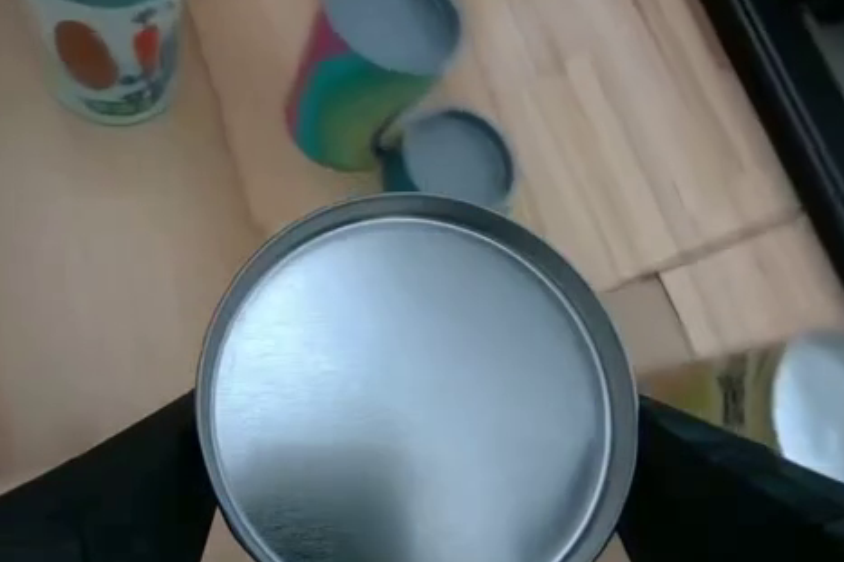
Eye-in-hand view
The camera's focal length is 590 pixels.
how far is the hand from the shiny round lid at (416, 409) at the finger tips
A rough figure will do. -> Approximately 2 cm.
